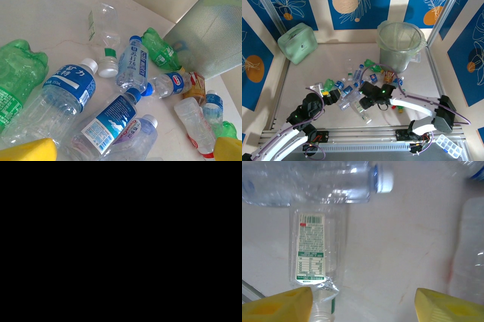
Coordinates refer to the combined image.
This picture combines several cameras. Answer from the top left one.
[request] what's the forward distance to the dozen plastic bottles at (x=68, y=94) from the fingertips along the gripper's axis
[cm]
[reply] roughly 11.1 centimeters
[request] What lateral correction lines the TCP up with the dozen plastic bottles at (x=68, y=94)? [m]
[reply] 0.084 meters left
